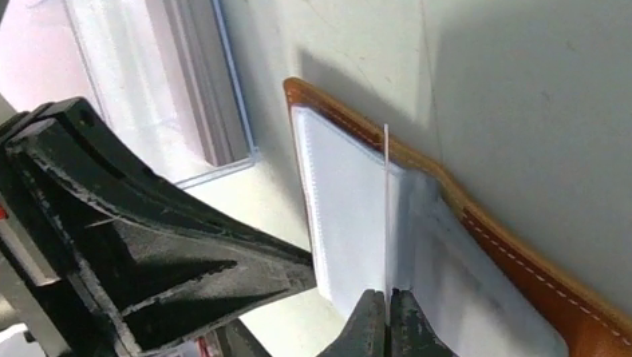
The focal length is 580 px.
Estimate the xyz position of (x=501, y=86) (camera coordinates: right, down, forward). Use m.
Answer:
(0.043, -0.021, 0.130)

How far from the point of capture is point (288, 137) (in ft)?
0.832

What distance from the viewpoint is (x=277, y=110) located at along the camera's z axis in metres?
0.257

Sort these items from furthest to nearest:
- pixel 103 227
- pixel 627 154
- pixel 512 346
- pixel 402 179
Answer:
pixel 103 227 > pixel 402 179 > pixel 512 346 > pixel 627 154

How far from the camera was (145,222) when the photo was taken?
22.8cm

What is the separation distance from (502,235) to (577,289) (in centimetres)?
2.3

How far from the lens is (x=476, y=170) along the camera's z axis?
5.81 inches

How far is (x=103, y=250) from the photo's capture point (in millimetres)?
238

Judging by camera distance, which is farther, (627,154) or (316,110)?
(316,110)

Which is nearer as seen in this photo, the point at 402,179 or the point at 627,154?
the point at 627,154

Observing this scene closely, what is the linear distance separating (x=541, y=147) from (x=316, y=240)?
0.392 feet

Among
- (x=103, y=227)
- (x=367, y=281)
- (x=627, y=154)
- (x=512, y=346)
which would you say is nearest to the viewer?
(x=627, y=154)

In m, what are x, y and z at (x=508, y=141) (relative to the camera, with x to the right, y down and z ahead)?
(0.046, -0.009, 0.133)

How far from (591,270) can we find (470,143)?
0.044 meters

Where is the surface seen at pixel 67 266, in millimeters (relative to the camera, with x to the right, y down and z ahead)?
(-91, 33, 225)

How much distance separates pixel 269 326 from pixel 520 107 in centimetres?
29.6

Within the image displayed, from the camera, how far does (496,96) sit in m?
0.133

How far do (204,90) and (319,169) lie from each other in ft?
0.337

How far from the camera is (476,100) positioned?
5.51 inches

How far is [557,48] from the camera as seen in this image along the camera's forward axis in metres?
0.113

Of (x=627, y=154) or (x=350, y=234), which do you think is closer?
(x=627, y=154)

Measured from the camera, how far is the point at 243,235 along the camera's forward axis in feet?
0.809
